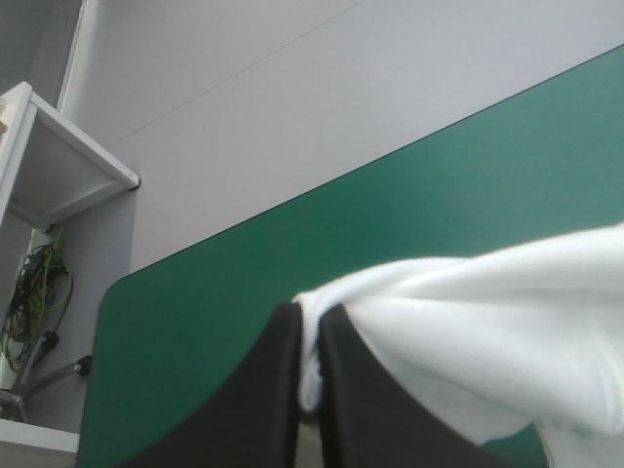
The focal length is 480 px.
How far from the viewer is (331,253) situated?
0.469 meters

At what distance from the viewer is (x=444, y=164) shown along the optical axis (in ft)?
1.541

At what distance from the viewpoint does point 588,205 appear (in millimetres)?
382

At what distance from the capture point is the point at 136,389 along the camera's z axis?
0.487 meters

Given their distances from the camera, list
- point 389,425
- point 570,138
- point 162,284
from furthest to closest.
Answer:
point 162,284 → point 570,138 → point 389,425

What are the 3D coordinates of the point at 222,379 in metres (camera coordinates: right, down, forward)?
(-0.079, 0.157, 0.446)

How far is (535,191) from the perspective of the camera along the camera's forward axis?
0.409 metres

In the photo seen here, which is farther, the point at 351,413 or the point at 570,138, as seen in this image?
the point at 570,138

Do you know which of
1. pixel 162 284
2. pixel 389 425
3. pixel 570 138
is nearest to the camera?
pixel 389 425

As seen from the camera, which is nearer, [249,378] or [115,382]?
[249,378]

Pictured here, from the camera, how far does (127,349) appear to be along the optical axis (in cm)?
52.6

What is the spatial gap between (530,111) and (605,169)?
0.308 ft

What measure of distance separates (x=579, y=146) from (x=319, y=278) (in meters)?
0.254

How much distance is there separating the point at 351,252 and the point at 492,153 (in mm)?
160

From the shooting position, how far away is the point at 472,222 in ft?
1.375

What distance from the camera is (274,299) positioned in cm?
47.0

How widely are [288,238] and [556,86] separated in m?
0.299

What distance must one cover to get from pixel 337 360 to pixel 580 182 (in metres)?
0.378

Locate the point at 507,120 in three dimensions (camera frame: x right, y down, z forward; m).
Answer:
(0.191, -0.086, 0.465)

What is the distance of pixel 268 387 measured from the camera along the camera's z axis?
0.079 m

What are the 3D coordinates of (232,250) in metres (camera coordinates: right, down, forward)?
(-0.084, 0.045, 0.536)

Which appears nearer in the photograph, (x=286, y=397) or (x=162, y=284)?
(x=286, y=397)
